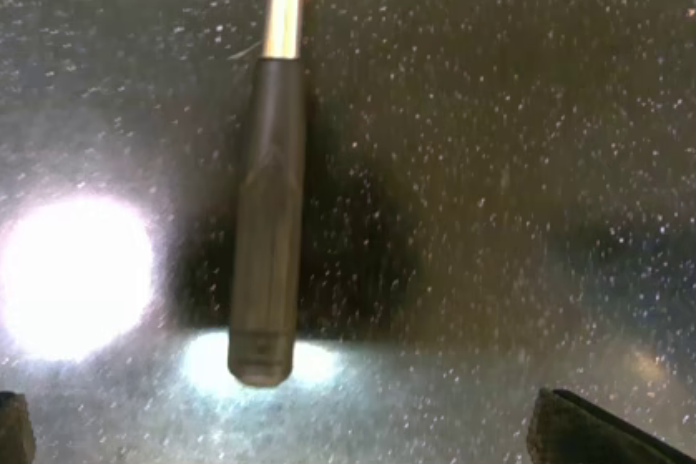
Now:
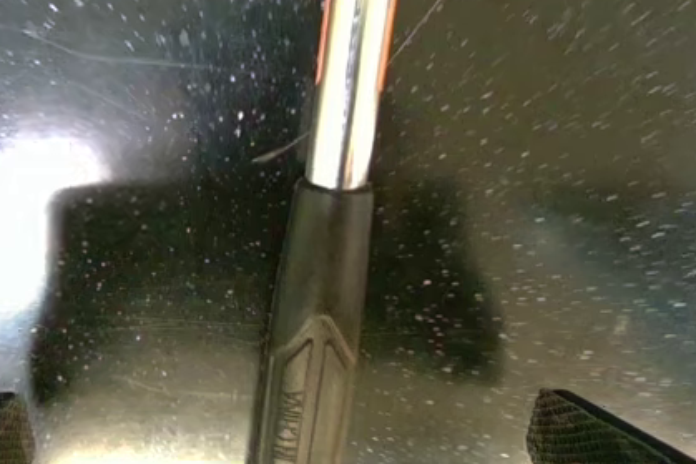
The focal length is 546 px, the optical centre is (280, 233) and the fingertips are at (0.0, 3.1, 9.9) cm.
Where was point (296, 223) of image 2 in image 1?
[257, 87]
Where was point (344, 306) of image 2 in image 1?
[290, 140]
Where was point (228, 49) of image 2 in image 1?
out of view
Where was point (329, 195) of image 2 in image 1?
[276, 61]
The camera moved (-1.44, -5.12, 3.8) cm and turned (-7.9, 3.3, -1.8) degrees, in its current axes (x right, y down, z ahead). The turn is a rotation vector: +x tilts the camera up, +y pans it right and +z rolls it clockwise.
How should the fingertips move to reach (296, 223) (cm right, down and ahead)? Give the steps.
Same point in image 1: (257, 87)
Lens distortion: small
With the camera's turn undone = (257, 87) rotated by (7.9, -3.3, 1.8) degrees = (230, 1)
Parallax in y = 1 − 223 = -222 px
Pixels from centre = 1 − 233 = -232 px
Depth = (focal length × move down − pixels from centre × move ahead) ÷ parallax = (546 × (-5.12) − (-232) × 3.8) ÷ (-222) = (-2795.52 − (-881.6)) ÷ (-222) = -1913.92 ÷ (-222) = 8.6 cm
Right of the camera = (x − centre x) × depth ÷ focal length = (296 − 280) × 8.6 ÷ 546 = 0.3 cm
Down from the camera = (y − centre y) × depth ÷ focal length = (223 − 233) × 8.6 ÷ 546 = -0.2 cm
Offset = (right, down, depth) − fingertips = (0.3, -0.2, 8.6) − (0.0, 3.1, 9.9) = (0.3, -3.3, -1.3) cm
Between the fingers? no
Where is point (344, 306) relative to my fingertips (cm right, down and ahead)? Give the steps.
Same point in image 1: (290, 140)
Lens distortion: small
With the camera's turn undone = (290, 140) rotated by (7.9, -3.3, 1.8) degrees = (263, 60)
Parallax in y = 60 − 306 = -246 px
Pixels from centre = 60 − 233 = -173 px
Depth = (focal length × move down − pixels from centre × move ahead) ÷ parallax = (546 × (-5.12) − (-173) × 3.8) ÷ (-246) = (-2795.52 − (-657.4)) ÷ (-246) = -2138.12 ÷ (-246) = 8.7 cm
Right of the camera = (x − centre x) × depth ÷ focal length = (344 − 280) × 8.7 ÷ 546 = 1.0 cm
Down from the camera = (y − centre y) × depth ÷ focal length = (306 − 233) × 8.7 ÷ 546 = 1.2 cm
Offset = (right, down, depth) − fingertips = (1.0, 1.2, 8.7) − (0.0, 3.1, 9.9) = (1.0, -1.9, -1.2) cm
Between the fingers? no
